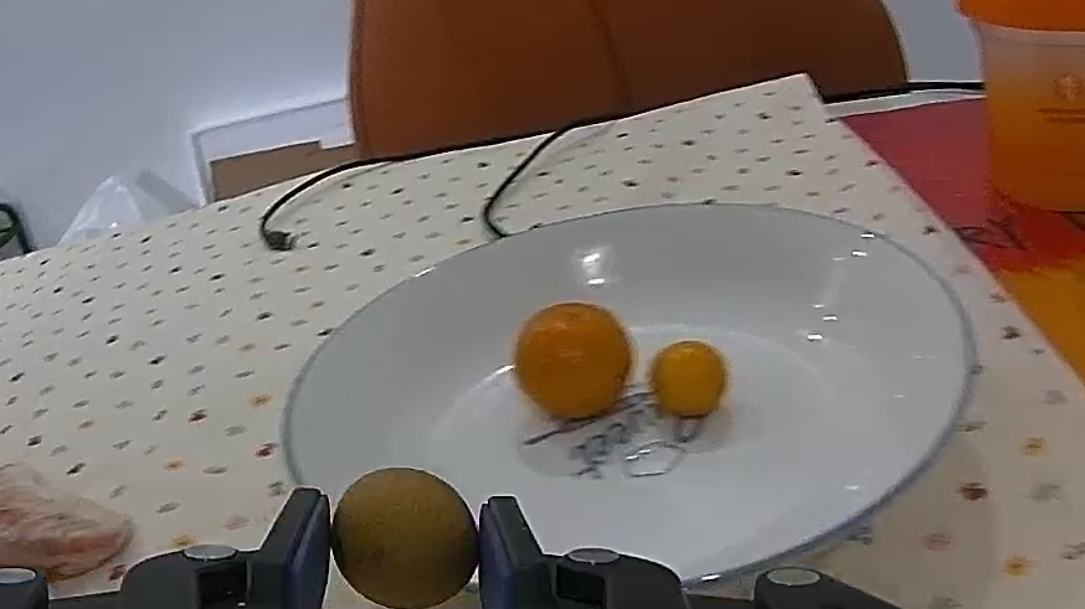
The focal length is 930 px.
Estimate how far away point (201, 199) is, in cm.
193.1
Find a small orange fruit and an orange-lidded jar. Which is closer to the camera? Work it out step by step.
Small orange fruit: at (689, 375), depth ≈ 27.8 cm
Orange-lidded jar: at (1055, 82), depth ≈ 32.5 cm
Depths: 27.8 < 32.5
Closer: small orange fruit
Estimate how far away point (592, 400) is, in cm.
28.8
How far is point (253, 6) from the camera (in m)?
1.763
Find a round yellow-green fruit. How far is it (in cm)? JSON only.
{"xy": [404, 528], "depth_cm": 13.2}
